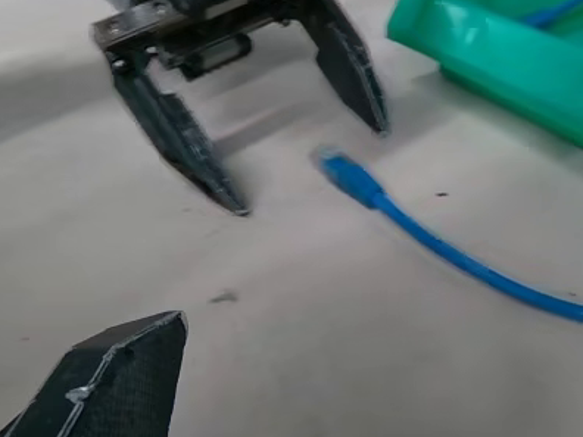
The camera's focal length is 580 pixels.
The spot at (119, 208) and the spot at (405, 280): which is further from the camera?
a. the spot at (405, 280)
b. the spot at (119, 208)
b. the spot at (119, 208)
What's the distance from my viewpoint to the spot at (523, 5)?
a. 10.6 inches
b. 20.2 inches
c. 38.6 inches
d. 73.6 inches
a. 10.6 inches
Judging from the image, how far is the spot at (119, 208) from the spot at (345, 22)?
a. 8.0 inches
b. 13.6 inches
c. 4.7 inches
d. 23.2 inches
c. 4.7 inches
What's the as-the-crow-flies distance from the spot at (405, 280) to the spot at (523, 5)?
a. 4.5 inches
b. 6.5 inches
b. 6.5 inches
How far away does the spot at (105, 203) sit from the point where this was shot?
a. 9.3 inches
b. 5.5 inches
a. 9.3 inches
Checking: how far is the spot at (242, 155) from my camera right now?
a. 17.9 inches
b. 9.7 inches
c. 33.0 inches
b. 9.7 inches
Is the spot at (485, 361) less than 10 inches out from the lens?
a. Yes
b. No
a. Yes
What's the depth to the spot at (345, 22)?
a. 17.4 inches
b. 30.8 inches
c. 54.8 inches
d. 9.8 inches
d. 9.8 inches
